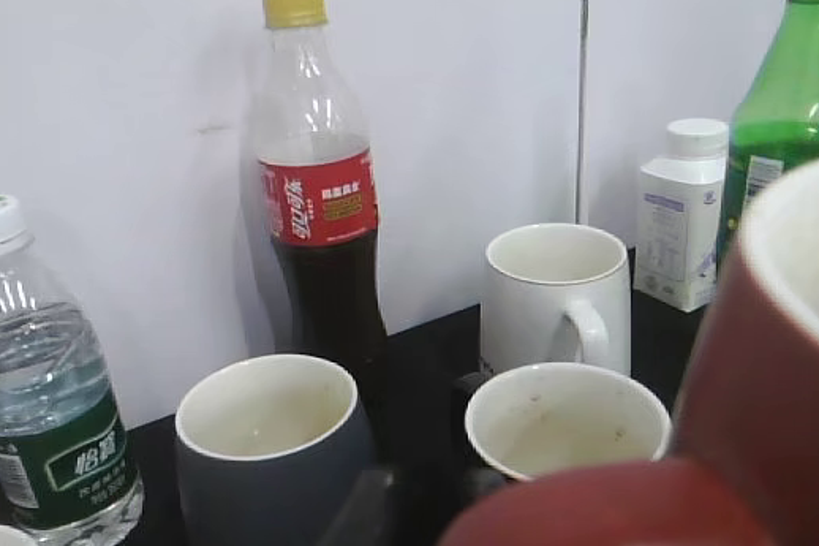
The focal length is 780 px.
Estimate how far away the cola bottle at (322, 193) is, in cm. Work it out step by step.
Actual size ~ 5.8 cm
Opposite edges: (265, 205), (374, 183)
Size in the image = sqrt((374 - 265)**2 + (205 - 183)**2) = 111 px
Depth = focal length * actual size / size in the image = 780 * 5.8 / 111 = 40.8 cm
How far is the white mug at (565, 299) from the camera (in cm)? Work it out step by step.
Actual size ~ 8.0 cm
Opposite edges: (483, 299), (628, 299)
Size in the image = 628 - 483 = 145 px
Depth = focal length * actual size / size in the image = 780 * 8.0 / 145 = 43.0 cm
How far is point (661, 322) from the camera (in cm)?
52.7
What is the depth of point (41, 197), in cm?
39.2
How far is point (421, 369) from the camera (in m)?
0.487
